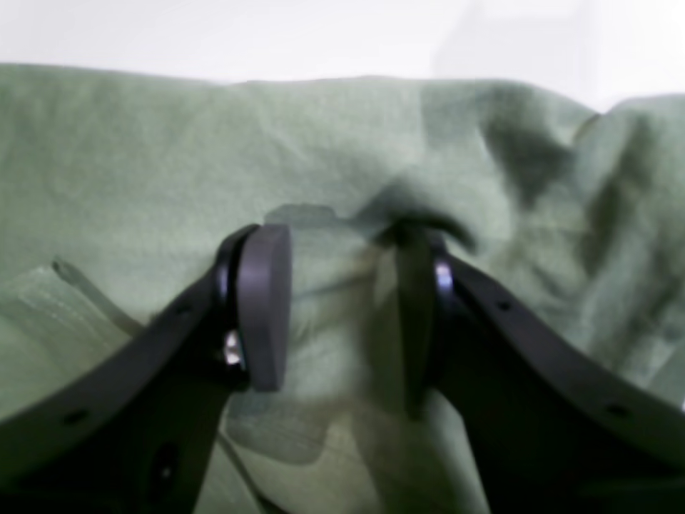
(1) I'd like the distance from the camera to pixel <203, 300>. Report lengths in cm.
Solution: ~8.5 cm
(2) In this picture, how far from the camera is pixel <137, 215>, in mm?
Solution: ~113 mm
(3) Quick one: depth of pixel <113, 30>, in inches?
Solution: ~4.9 in
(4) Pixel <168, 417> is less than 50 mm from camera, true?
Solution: no
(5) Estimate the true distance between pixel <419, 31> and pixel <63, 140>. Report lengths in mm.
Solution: ~109 mm
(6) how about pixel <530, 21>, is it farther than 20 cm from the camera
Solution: no
